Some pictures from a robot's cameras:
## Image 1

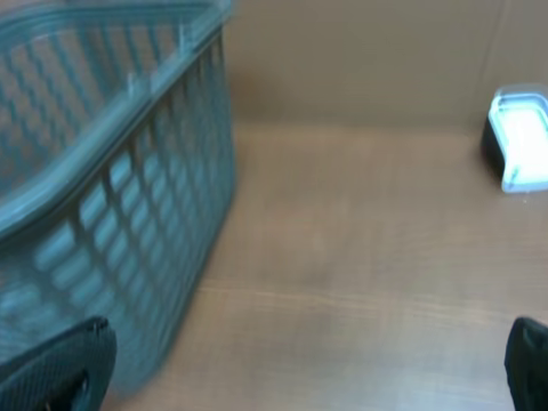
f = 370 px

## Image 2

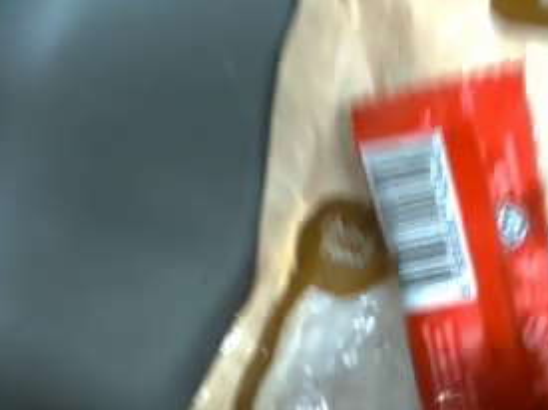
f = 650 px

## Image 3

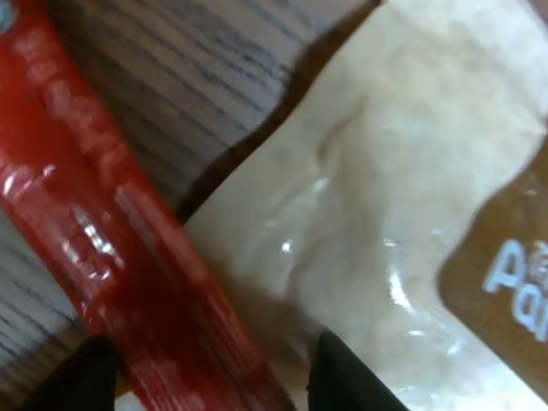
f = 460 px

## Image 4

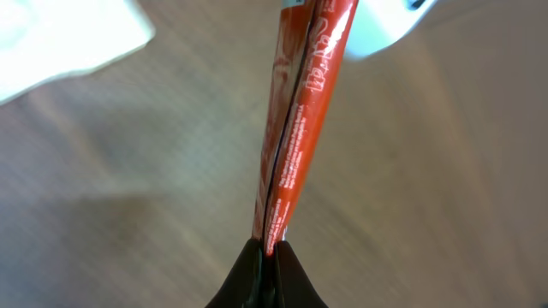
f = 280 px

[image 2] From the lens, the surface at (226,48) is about 15.3 cm away.
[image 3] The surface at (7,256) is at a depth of 9.6 cm.
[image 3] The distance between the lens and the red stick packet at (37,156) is 7.6 cm.
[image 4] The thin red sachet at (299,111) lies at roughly 7.7 cm from the camera.
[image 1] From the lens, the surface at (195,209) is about 42.4 cm away.
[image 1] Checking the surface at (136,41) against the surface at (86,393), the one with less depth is the surface at (86,393).
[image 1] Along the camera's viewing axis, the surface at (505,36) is 54.4 cm out.
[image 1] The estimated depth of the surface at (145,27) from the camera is 49.5 cm.
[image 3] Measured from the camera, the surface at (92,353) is 8.0 cm away.
